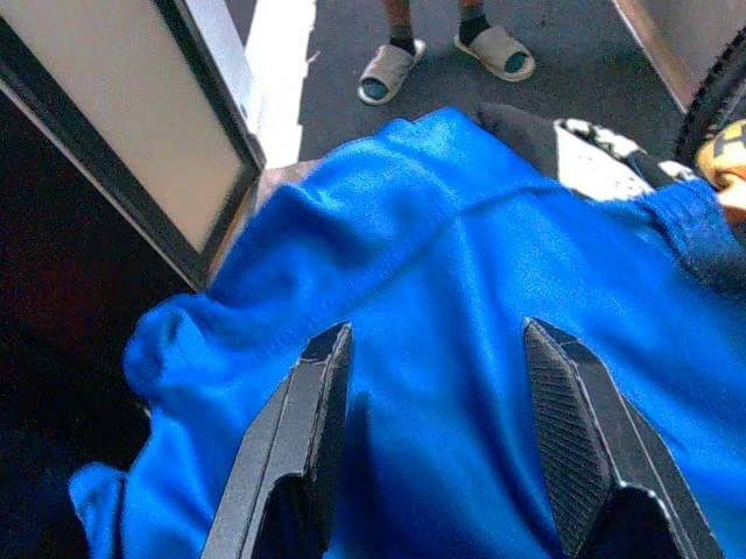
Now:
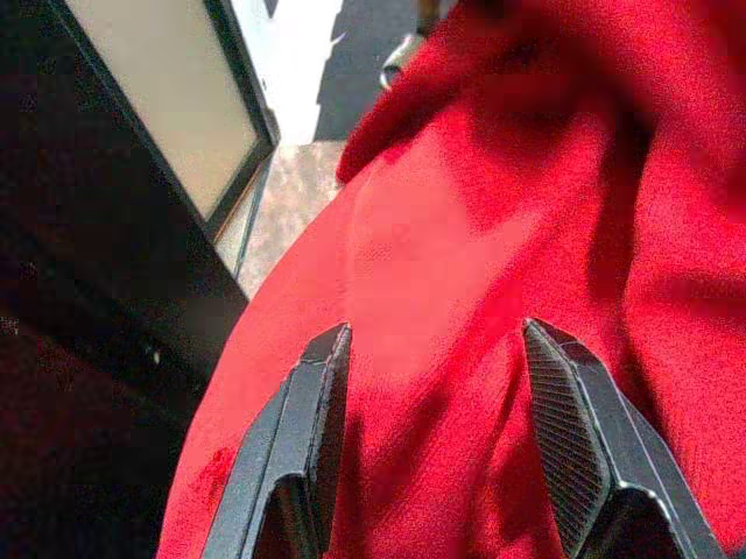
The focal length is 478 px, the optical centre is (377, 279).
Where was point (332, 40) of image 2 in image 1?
[308, 58]
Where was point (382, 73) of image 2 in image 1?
[360, 87]
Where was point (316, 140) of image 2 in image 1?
[301, 159]
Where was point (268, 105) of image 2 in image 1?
[250, 131]
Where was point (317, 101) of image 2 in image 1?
[298, 122]
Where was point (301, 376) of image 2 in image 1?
on the gripper
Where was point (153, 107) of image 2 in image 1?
[133, 146]
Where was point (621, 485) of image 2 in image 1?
on the gripper
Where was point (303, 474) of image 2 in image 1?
on the gripper
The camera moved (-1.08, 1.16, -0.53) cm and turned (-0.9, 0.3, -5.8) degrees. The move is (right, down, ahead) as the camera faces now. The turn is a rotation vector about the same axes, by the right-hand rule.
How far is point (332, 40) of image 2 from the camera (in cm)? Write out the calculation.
In image 1: (308, 58)
Lens distortion: small
With the camera's turn undone = (308, 58) rotated by (0.9, -0.3, 5.8) degrees = (328, 43)
Shift in x = 328 - 332 = -4 px, too small to triangulate
Depth by eye ≈ 115.8 cm
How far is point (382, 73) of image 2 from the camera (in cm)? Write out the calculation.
In image 1: (360, 87)
Lens distortion: small
With the camera's turn undone = (360, 87) rotated by (0.9, -0.3, 5.8) degrees = (377, 77)
Shift in x = 377 - 382 = -5 px, too small to triangulate
Depth by eye ≈ 104.0 cm
